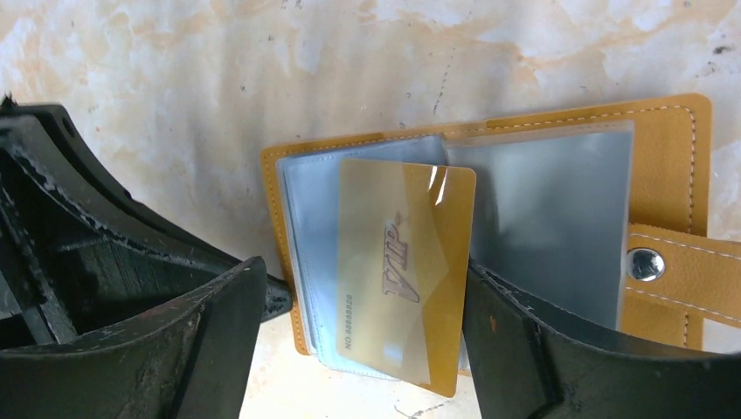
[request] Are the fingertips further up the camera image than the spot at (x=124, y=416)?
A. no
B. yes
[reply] B. yes
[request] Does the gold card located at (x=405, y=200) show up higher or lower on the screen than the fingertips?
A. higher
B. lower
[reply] A. higher
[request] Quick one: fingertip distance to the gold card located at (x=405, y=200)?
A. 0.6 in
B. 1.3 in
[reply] B. 1.3 in
